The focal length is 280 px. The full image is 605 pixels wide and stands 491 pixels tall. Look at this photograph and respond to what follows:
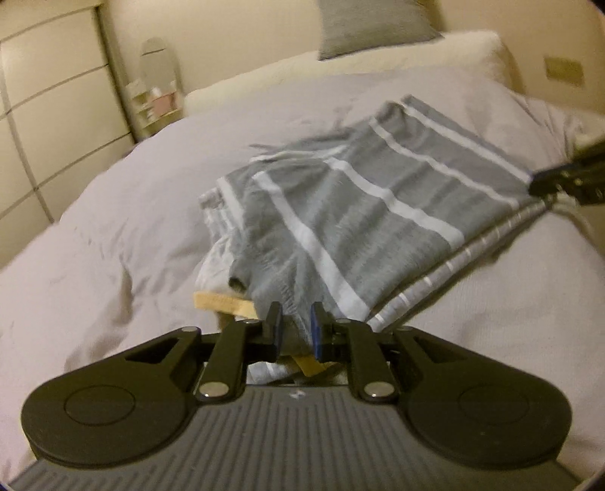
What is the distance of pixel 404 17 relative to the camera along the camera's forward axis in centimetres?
59.7

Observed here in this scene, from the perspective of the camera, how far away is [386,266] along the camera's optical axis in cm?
15.1

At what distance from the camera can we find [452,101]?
1.146ft

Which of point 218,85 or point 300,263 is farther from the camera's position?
point 218,85

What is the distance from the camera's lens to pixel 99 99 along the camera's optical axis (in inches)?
56.49

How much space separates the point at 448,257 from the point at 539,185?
12.5 cm

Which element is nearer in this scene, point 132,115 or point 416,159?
point 416,159

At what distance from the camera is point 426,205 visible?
0.619 feet

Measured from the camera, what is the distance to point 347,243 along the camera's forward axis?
0.181 meters

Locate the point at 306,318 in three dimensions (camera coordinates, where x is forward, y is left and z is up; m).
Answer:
(0.142, -0.003, -0.036)

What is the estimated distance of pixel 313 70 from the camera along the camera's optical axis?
831 millimetres

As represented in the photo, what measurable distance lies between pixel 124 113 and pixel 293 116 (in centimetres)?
184.9

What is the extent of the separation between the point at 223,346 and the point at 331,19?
3.345 ft

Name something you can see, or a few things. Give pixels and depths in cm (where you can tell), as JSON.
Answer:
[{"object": "grey cushion", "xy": [374, 27], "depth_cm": 65.9}, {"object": "pale bedspread", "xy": [113, 234]}, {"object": "tan strip", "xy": [223, 304], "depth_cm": 17.3}, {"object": "small mirror", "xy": [157, 64]}, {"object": "drawers", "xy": [49, 113]}]

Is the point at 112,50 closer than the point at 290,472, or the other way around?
the point at 290,472

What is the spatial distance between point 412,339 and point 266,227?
0.479ft

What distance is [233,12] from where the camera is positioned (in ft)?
3.137

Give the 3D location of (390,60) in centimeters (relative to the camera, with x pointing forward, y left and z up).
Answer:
(68.0, -26.7, 56.0)
